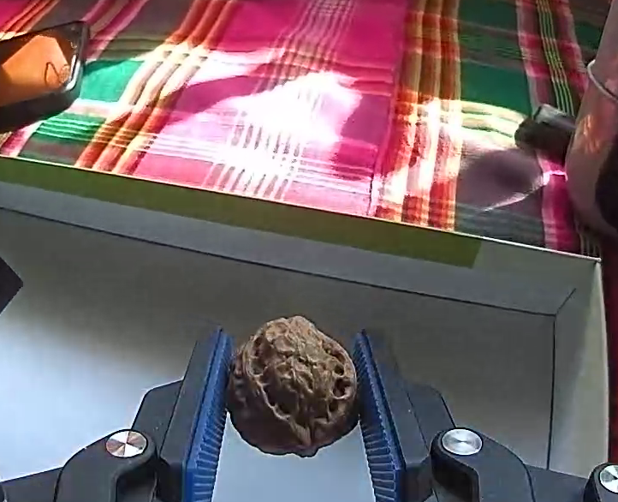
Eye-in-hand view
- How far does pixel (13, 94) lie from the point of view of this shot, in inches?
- 9.0 inches
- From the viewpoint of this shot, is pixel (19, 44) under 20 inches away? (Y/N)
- Y
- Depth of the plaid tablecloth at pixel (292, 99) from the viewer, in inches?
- 9.1 inches
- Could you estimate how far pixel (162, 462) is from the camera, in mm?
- 78 millimetres
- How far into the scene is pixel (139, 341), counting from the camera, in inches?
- 6.5 inches
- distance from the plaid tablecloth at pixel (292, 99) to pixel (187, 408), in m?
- 0.173 metres
